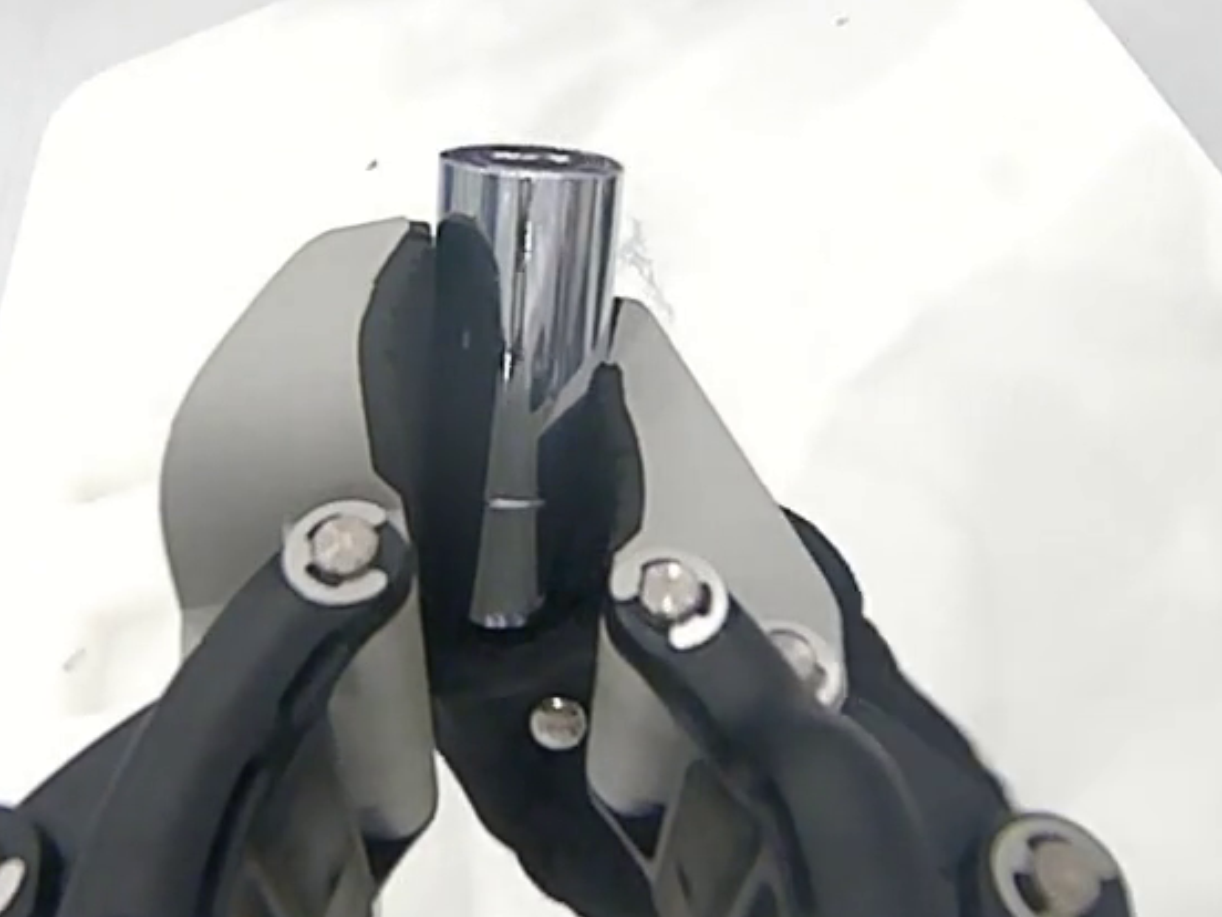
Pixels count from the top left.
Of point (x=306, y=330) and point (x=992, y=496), point (x=306, y=330) is higher.
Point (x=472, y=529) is 0.268 metres above the table.
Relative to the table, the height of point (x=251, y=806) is 0.294 metres.
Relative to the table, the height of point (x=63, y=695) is 0.023 metres.
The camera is 0.360 metres above the table.
